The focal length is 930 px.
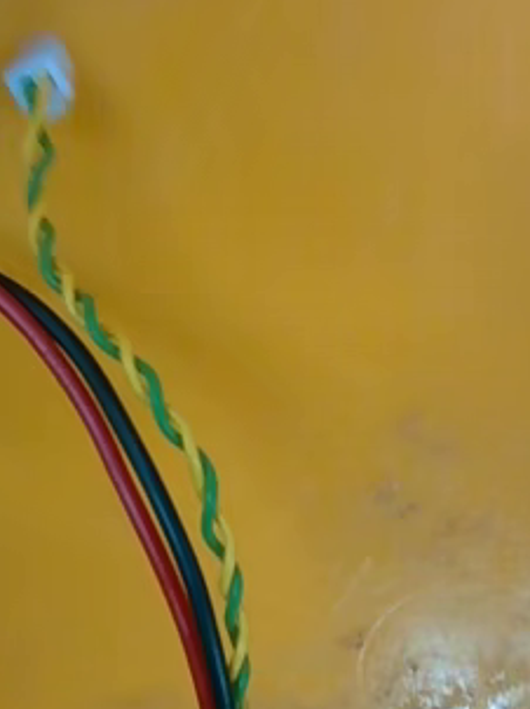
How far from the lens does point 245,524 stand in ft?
0.420

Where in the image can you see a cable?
(160, 505)

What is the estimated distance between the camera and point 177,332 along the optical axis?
118mm

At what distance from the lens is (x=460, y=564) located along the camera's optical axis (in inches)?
5.18

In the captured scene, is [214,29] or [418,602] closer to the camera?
[214,29]

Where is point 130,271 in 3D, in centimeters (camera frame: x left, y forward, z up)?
(1.7, 11.5, 1.0)

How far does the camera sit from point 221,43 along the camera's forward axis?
10.7 cm

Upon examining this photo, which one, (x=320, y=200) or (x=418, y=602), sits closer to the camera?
(x=320, y=200)

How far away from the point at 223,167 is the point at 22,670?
0.081 meters

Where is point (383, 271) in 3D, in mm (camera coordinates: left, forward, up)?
(-14, 116, 10)

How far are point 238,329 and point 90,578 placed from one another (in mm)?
43

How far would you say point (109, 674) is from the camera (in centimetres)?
13.7

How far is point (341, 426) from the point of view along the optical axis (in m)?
0.123

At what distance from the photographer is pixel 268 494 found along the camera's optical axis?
0.415 ft

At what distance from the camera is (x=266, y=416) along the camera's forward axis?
0.402ft

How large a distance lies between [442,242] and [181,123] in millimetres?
34
